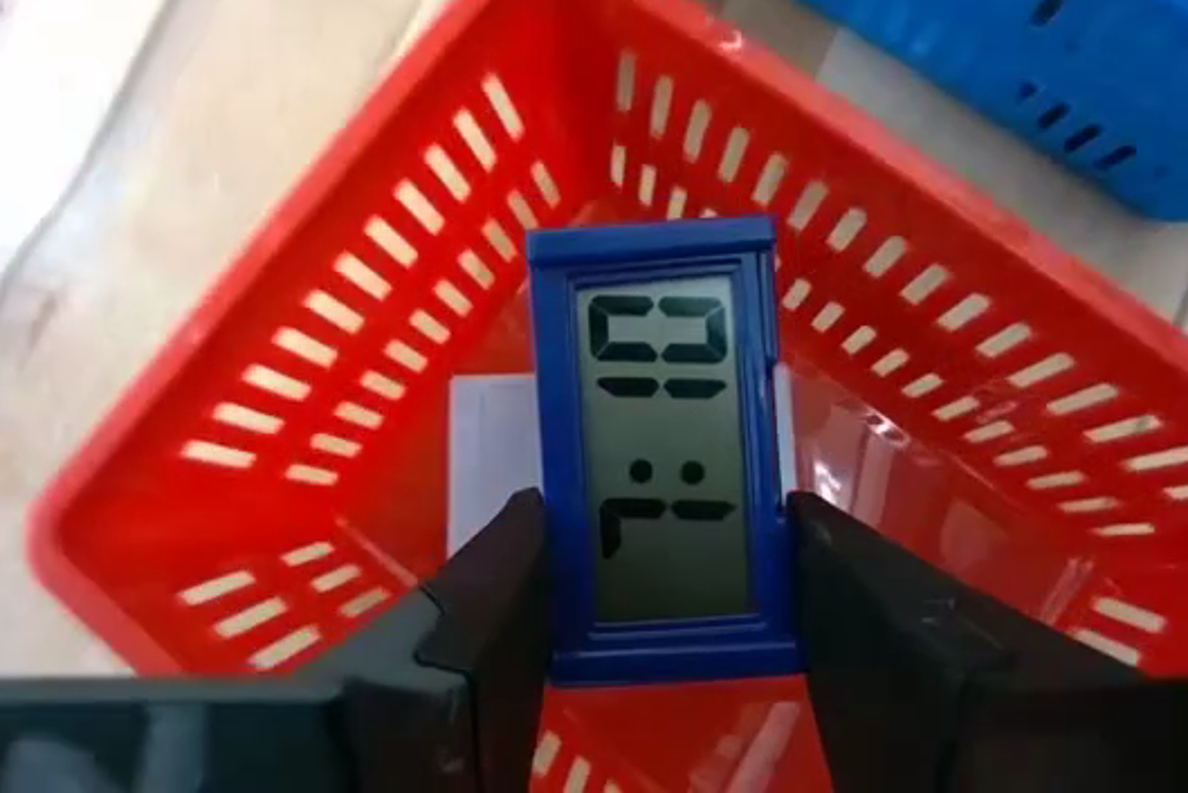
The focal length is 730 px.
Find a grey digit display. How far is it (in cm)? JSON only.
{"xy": [659, 389], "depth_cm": 9.9}
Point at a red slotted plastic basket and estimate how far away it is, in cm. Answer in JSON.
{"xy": [1029, 430], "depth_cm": 12.1}
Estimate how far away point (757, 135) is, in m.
0.10
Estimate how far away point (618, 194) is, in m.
0.15
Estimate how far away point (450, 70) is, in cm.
10.1
